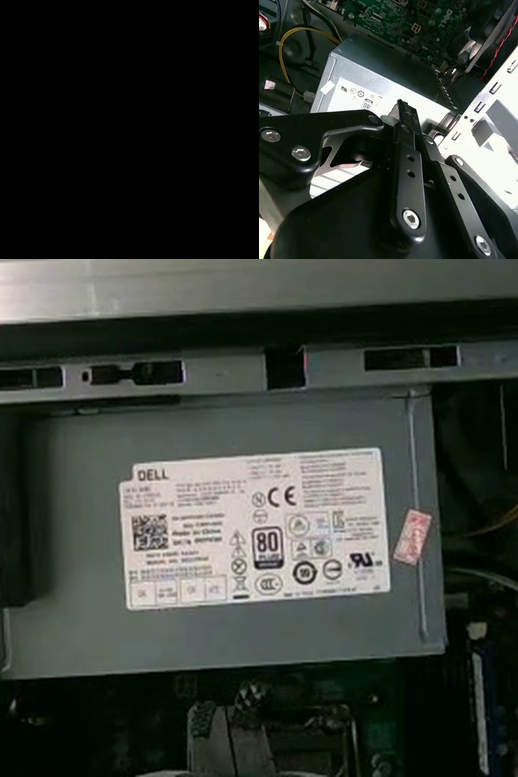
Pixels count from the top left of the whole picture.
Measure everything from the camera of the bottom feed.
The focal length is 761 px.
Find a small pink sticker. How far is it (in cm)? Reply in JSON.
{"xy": [411, 535], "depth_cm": 22.2}
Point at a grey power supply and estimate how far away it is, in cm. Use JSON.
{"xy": [71, 605], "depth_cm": 22.0}
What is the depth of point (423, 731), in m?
0.359
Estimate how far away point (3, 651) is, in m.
0.219
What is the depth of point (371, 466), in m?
0.222
